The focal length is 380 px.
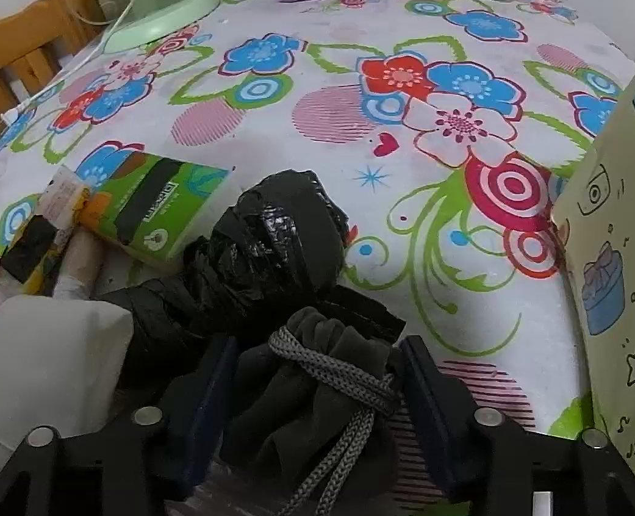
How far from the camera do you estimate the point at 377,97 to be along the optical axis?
0.23 metres

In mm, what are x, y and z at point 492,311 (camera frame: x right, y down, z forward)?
(70, 22, 139)

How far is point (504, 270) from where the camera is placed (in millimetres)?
148

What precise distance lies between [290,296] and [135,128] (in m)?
0.21

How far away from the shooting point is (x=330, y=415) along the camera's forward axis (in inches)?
3.83

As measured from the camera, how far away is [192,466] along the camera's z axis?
2.60 inches

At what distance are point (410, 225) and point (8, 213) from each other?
29.2 centimetres

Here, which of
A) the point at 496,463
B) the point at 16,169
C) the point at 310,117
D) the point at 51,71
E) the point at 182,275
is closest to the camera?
the point at 496,463

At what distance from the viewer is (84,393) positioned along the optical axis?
0.09 metres

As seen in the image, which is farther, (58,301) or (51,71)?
(51,71)

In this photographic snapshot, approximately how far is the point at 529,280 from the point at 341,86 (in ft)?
0.58

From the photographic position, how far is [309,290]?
4.81 inches

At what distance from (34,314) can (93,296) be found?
0.219ft

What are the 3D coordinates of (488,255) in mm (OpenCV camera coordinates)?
(75, -1, 153)

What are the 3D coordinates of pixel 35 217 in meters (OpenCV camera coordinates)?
(-0.141, -0.019, 0.148)

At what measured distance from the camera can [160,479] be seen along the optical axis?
0.200ft

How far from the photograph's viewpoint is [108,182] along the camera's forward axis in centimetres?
17.7

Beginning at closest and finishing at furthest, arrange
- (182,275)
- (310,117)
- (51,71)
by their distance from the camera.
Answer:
(182,275) → (310,117) → (51,71)

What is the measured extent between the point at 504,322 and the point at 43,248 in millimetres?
211

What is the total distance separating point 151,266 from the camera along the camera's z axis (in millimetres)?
157

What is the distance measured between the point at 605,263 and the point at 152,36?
0.48 m

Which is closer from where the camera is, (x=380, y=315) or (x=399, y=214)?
(x=380, y=315)

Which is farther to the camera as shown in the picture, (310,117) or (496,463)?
(310,117)
